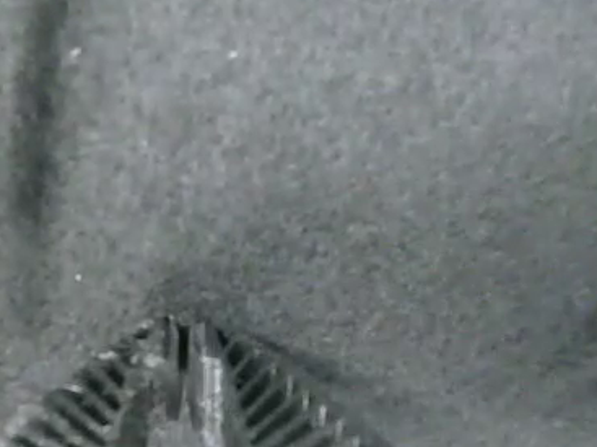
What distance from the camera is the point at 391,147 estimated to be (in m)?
0.108

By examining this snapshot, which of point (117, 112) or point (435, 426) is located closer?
point (117, 112)

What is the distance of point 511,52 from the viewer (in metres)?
0.103

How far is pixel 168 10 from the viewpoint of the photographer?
98mm

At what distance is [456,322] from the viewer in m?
0.118

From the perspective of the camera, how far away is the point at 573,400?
12.3 centimetres

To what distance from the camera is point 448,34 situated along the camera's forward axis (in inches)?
4.03

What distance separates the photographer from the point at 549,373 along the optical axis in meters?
0.121

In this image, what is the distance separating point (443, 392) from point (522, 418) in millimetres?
14

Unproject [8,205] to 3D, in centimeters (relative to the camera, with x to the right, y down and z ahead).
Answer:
(-4.3, -0.3, 10.8)

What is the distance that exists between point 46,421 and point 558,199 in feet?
0.254

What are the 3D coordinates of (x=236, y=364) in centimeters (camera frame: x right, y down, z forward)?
(-0.9, 2.1, 11.1)

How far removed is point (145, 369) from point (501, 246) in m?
0.056

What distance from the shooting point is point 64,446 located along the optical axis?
8.8 centimetres

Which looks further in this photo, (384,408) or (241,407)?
(384,408)

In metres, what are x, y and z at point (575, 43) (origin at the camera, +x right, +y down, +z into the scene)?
(0.036, -0.024, 0.103)

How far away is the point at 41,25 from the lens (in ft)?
0.321

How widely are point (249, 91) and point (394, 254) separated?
33 millimetres
